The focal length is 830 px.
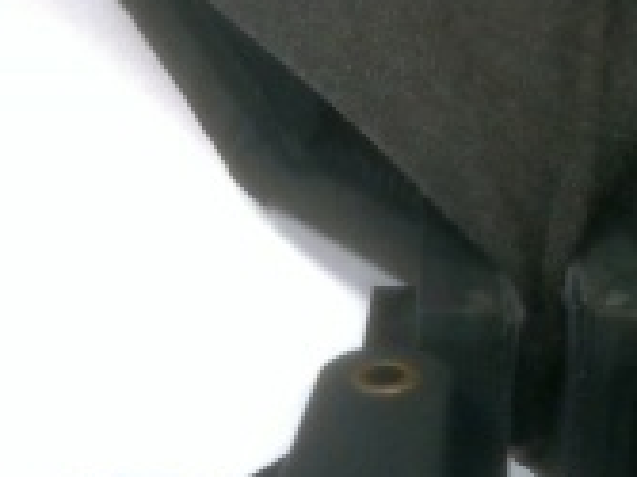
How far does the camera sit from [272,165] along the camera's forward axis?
0.172 m

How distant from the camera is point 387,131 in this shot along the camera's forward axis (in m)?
0.095

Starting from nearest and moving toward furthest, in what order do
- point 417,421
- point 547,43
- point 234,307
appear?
point 417,421 → point 547,43 → point 234,307

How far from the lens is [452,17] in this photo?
0.098 metres

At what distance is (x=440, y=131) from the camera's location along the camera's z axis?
0.093m

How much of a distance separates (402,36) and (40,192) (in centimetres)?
12.4

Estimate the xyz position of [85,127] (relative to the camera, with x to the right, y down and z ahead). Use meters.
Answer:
(-0.052, -0.025, 0.196)

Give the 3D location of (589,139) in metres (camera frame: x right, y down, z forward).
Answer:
(0.031, -0.011, 0.091)

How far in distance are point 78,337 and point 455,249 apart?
12.2cm

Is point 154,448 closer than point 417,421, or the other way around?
point 417,421

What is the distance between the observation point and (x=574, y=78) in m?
0.092

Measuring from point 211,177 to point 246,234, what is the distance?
0.050 ft

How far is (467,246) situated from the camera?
0.089 m

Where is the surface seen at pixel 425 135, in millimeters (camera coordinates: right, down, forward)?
(12, -12, 94)

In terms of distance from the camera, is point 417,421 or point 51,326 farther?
point 51,326

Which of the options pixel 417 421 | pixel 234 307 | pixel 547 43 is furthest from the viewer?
pixel 234 307

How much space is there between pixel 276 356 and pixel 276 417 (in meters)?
0.012

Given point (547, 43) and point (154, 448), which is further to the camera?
point (154, 448)

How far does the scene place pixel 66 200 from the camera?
0.195m

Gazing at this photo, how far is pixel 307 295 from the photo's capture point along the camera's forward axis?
172 millimetres

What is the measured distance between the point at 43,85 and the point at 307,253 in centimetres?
7.8

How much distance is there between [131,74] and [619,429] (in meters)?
0.147

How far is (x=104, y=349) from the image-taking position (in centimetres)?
18.6
